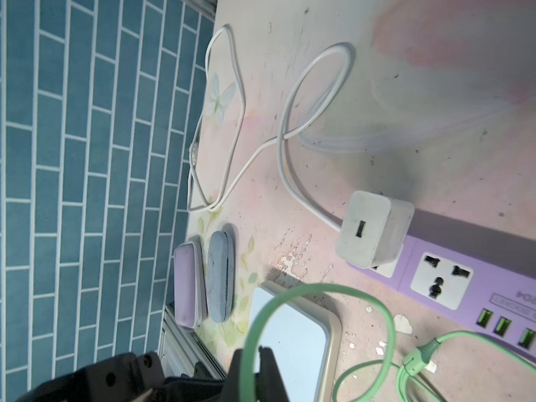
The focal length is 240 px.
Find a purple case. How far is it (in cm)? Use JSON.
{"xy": [185, 285], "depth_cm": 53.2}
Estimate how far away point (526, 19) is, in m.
0.186
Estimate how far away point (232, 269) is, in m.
0.446
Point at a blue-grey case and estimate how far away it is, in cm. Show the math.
Pixel: (219, 274)
Opposite edges: (206, 276), (233, 276)
Size in the image = 233 - 206 = 27 px
Physical size ~ 5.2 cm
Depth = focal length * physical size / size in the image = 240 * 5.2 / 27 = 46.2 cm
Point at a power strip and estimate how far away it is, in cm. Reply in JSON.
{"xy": [494, 280], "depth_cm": 17.3}
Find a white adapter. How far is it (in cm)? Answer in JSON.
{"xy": [372, 229], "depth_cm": 18.3}
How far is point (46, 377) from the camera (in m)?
0.547
